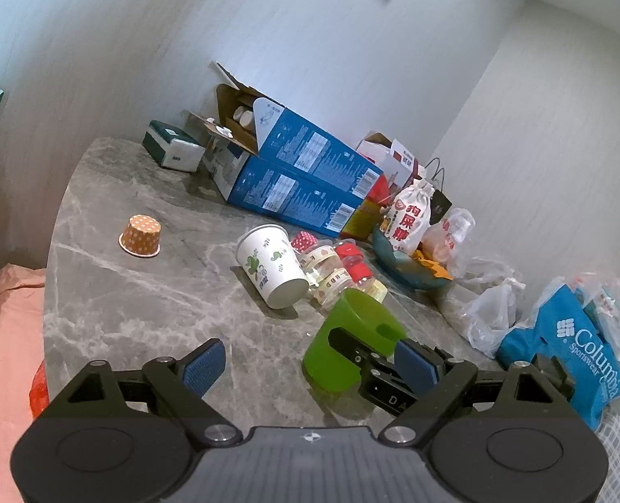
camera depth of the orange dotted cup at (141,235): 270 mm
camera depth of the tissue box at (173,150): 515 mm
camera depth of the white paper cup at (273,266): 319 mm
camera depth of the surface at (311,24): 614 mm
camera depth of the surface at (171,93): 561 mm
